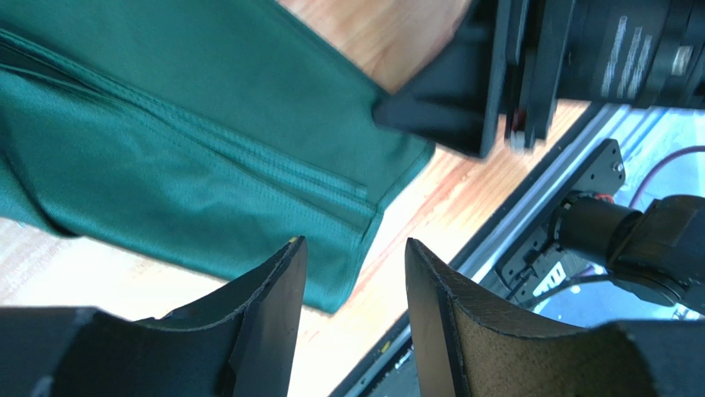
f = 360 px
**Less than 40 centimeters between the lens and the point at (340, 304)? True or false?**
true

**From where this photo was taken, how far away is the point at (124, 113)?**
18.4 centimeters

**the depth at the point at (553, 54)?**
15.1 centimeters

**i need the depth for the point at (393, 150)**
26.9 centimeters

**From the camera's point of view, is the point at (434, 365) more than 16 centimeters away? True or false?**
false

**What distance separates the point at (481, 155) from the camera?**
19.2 centimeters

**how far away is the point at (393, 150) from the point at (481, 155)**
8.8 centimeters

